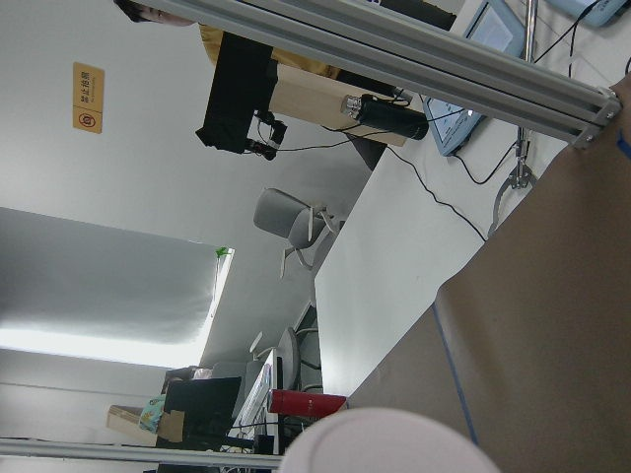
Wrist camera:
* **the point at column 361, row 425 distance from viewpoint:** 8 in.
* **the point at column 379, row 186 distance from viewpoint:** 55 in.
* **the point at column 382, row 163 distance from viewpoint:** 56 in.
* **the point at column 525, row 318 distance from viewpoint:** 24 in.
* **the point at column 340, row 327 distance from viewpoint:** 58 in.
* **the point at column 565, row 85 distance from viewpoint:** 19 in.
